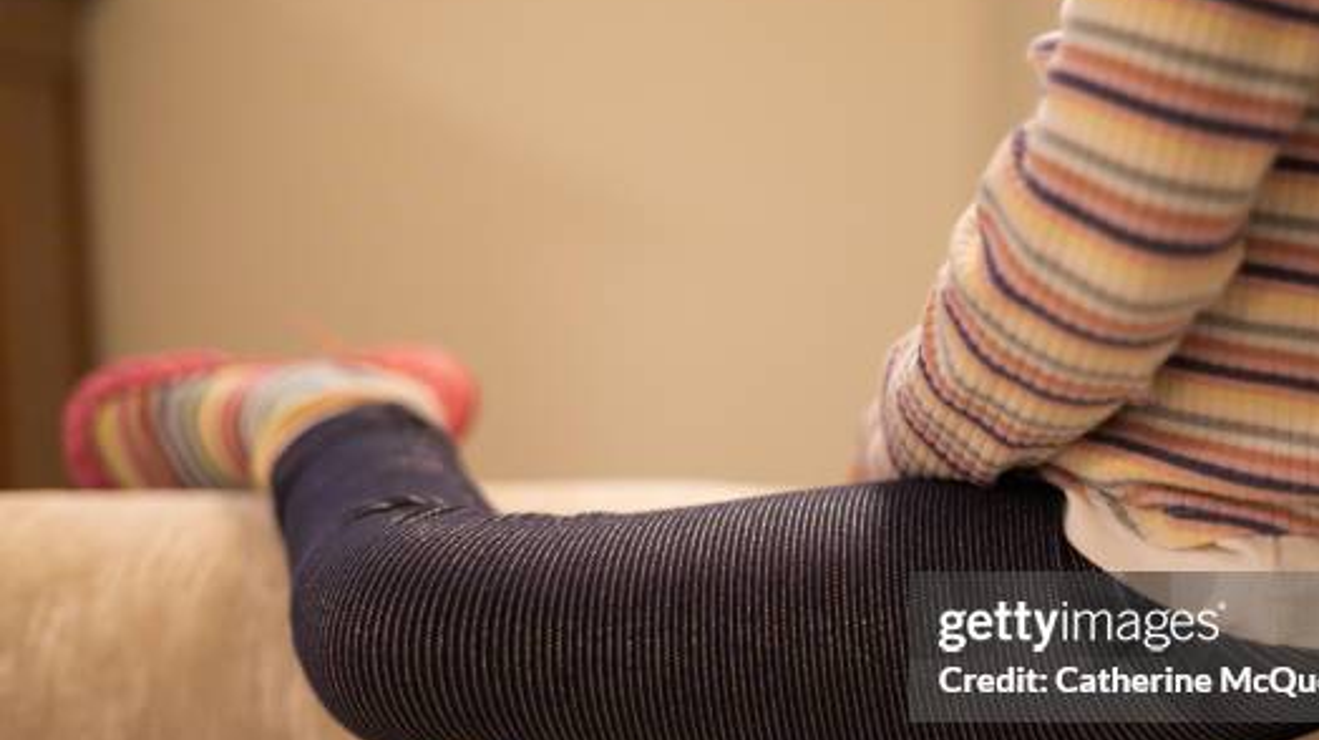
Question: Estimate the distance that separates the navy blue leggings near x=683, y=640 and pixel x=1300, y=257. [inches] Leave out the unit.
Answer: 9.6

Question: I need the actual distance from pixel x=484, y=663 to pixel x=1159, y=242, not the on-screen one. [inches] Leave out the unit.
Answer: 10.8

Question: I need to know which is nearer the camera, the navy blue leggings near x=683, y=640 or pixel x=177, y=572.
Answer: navy blue leggings near x=683, y=640

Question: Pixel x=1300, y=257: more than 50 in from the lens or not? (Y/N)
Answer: N.

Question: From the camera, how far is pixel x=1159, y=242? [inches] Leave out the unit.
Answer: 27.6

